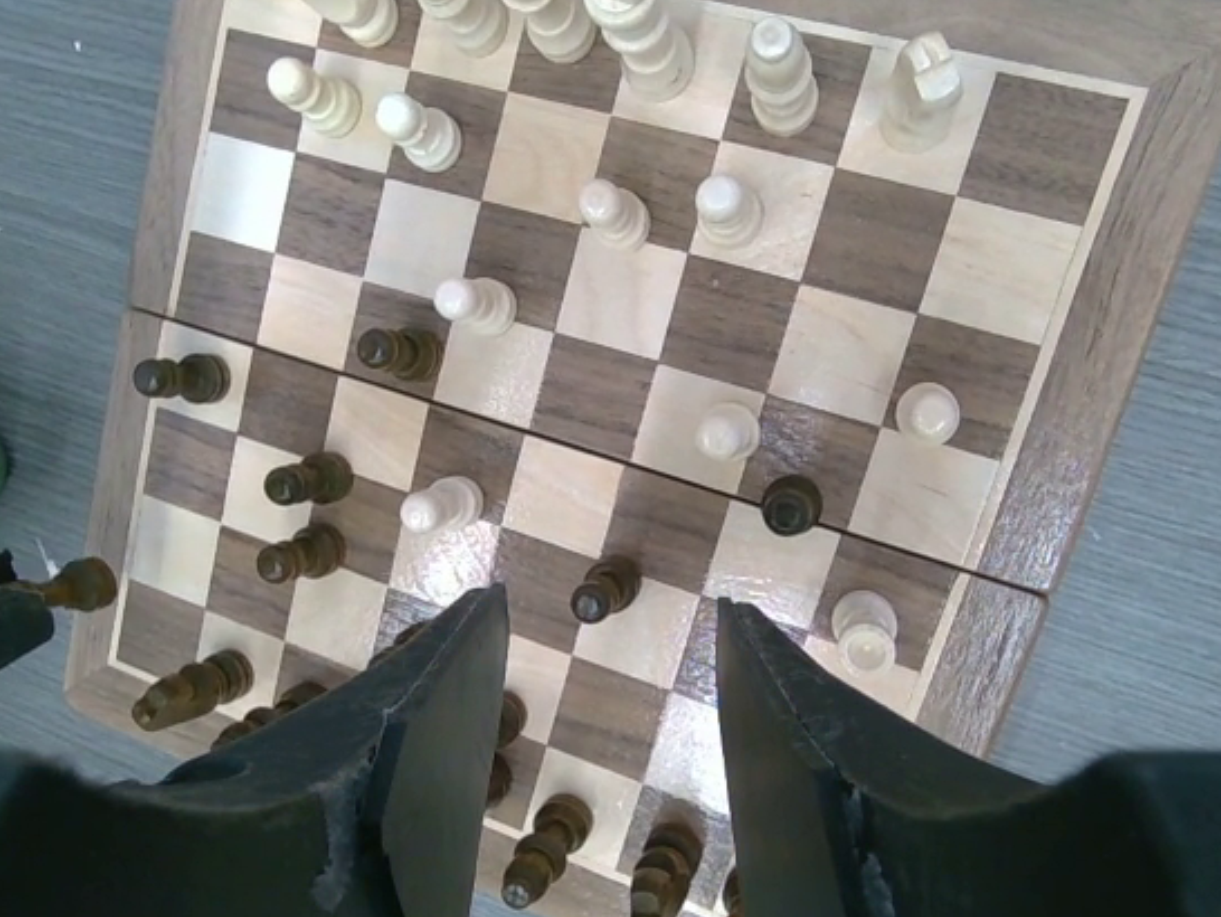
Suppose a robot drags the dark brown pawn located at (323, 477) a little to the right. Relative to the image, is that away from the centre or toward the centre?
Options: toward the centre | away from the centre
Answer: toward the centre
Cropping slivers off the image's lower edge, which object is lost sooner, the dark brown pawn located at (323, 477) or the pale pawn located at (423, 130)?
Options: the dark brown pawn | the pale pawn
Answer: the dark brown pawn
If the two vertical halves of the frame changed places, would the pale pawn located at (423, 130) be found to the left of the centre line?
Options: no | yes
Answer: no
